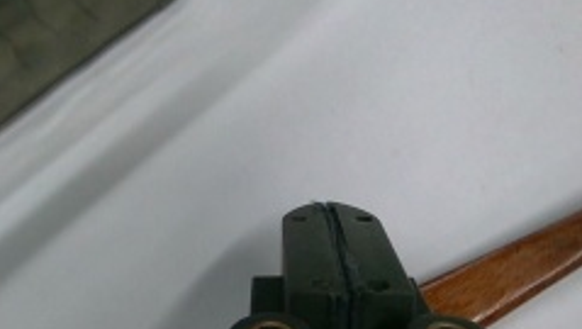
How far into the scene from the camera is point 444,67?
0.145 meters

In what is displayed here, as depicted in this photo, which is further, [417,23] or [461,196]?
[417,23]

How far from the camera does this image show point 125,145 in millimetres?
130

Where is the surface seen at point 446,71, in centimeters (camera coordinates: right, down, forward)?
(4.1, -2.4, 14.5)

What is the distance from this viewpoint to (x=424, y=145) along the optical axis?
13.4cm

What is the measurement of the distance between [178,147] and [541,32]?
0.345 ft

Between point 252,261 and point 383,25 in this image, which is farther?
point 383,25

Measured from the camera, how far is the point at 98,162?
0.127 metres

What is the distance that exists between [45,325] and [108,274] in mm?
17

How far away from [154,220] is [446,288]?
0.066 metres

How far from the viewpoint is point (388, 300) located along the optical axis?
7.2 cm

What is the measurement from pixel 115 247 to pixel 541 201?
4.02 inches

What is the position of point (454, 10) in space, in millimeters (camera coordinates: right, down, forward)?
(46, -43, 154)

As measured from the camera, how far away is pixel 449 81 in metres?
0.143

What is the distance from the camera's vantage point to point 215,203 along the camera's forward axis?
0.408 ft

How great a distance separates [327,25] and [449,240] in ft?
0.220

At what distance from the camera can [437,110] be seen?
13.9 cm

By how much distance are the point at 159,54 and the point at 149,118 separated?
19 mm

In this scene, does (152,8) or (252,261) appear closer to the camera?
(252,261)

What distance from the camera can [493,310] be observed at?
0.103 m

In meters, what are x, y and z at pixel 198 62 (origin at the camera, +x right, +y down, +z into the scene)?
(-0.025, -0.027, 0.142)
